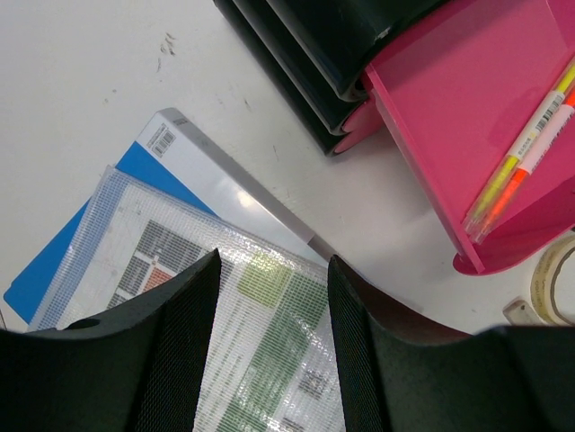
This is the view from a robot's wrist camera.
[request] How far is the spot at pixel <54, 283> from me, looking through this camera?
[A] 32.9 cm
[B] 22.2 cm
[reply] [A] 32.9 cm
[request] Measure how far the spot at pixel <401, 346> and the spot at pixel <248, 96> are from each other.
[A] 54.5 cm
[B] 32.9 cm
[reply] [B] 32.9 cm
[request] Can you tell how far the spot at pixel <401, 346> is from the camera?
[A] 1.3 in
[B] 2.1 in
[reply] [B] 2.1 in
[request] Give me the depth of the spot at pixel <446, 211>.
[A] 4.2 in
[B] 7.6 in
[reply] [B] 7.6 in
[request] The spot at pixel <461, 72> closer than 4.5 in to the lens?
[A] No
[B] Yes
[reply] [A] No
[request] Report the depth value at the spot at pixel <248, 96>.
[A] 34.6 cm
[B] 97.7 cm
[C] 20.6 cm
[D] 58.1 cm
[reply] [A] 34.6 cm
